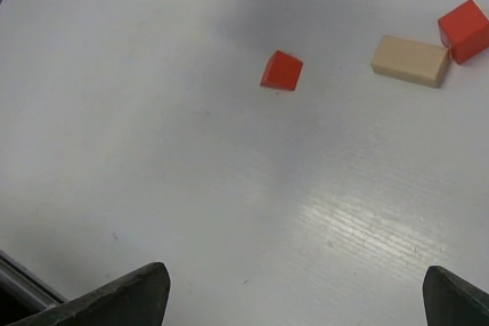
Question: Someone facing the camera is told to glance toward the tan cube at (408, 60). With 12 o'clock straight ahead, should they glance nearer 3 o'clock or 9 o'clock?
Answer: 9 o'clock

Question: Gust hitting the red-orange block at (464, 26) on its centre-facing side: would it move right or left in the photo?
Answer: Right

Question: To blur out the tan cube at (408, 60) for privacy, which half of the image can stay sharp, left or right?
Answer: Left

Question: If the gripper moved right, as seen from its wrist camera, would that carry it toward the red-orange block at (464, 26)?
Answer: Yes

